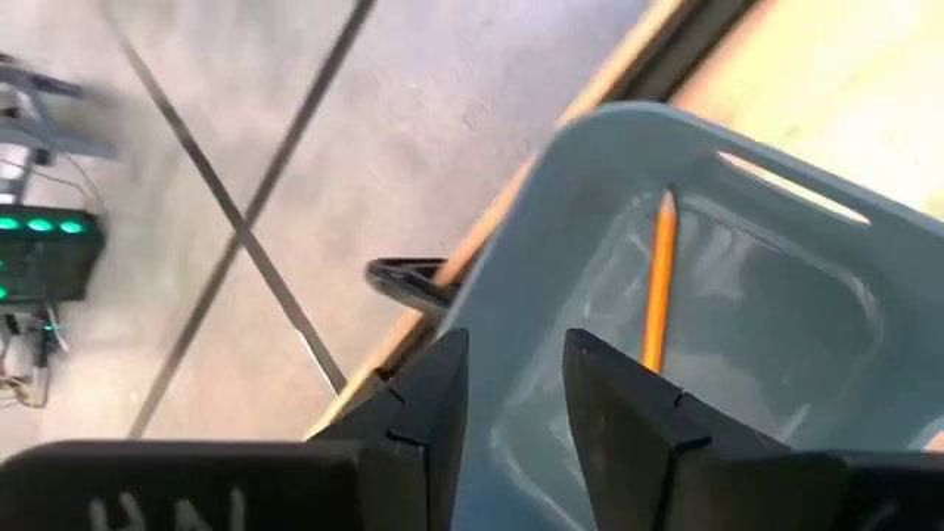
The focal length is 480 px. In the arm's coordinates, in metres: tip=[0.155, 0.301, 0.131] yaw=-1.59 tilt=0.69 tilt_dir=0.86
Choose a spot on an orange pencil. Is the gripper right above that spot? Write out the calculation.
Orange pencil: pixel (664, 250)
Spot straight below the gripper: (650, 329)
Gap right in the image ≈ 0.007 m
Gap up in the image ≈ 0.036 m
Image right, in the arm's axes = (cos(yaw), sin(yaw)) = (cos(-1.59), sin(-1.59)) = (-0.019, -1.000)
Image up, in the arm's axes = (-sin(yaw), cos(yaw)) = (1.000, -0.019)
Move = gap right · image right + gap up · image up = 0.007 · (-0.019, -1.000) + 0.036 · (1.000, -0.019) = (0.036, -0.008) m
New position = tip + move = (0.155, 0.301) + (0.036, -0.008) = (0.191, 0.293) m
Length of the move = √(0.036² + (-0.008)²) = 0.037 m
Lined up (within 0.02 m)? 0.037 ≥ 0.02, so no
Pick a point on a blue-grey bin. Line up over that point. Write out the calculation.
Blue-grey bin: pixel (804, 341)
Spot straight below the gripper: (650, 329)
Gap right in the image ≈ 0.059 m
Gap up in the image ≈ -0.004 m
Image right, in the arm's axes = (cos(yaw), sin(yaw)) = (cos(-1.59), sin(-1.59)) = (-0.019, -1.000)
Image up, in the arm's axes = (-sin(yaw), cos(yaw)) = (1.000, -0.019)
Move = gap right · image right + gap up · image up = 0.059 · (-0.019, -1.000) + (-0.004) · (1.000, -0.019) = (-0.005, -0.059) m
New position = tip + move = (0.155, 0.301) + (-0.005, -0.059) = (0.150, 0.242) m
Length of the move = √((-0.005)² + (-0.059)²) = 0.059 m
Lined up before the move (within 0.02 m)? 0.059 ≥ 0.02, so no
